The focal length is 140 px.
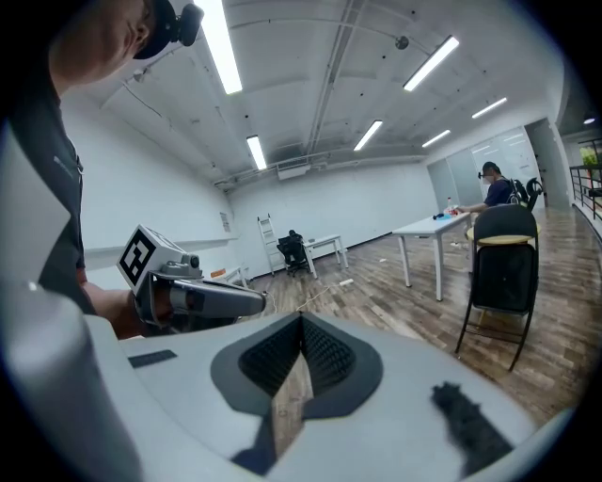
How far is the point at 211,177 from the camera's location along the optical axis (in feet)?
10.262

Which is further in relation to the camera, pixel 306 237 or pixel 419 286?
pixel 306 237

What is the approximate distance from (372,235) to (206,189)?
17.125ft

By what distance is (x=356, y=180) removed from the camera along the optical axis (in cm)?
455.8

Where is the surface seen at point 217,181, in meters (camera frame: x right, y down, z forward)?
(-2.404, -1.712, 3.393)

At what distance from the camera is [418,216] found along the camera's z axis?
15.509 feet

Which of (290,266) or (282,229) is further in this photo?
(282,229)

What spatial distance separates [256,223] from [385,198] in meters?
4.625

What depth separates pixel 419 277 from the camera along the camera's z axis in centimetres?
163.5

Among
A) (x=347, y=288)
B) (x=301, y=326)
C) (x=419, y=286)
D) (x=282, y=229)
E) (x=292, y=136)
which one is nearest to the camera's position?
(x=301, y=326)

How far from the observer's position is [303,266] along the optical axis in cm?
390.2

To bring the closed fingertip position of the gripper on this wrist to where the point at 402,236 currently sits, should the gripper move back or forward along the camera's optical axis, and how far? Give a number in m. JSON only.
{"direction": "forward", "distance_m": 1.373}

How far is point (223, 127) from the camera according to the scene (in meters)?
1.991

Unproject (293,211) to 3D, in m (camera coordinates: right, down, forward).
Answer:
(-0.333, -1.015, 4.488)

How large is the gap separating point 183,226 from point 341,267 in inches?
128.30

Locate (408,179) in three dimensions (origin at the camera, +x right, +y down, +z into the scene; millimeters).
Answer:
(4208, -2559, 4660)

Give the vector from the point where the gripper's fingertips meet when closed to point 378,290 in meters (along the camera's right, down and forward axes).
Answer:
(1.033, 0.606, 1.664)

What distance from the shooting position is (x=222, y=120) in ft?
6.035

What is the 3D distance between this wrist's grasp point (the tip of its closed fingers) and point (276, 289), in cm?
318.2

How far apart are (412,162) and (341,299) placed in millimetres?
6496

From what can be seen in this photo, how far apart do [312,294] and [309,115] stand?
3717 mm

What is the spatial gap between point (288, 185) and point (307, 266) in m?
2.675

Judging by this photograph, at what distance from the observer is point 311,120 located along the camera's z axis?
2710 mm

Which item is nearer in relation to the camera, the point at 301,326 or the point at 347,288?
the point at 301,326

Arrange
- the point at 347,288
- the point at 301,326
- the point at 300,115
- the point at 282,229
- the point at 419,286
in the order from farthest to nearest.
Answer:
the point at 282,229 → the point at 300,115 → the point at 347,288 → the point at 419,286 → the point at 301,326

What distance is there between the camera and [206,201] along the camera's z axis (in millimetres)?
2875

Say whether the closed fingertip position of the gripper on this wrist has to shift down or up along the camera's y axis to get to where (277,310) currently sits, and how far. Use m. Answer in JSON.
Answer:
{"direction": "down", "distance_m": 1.032}
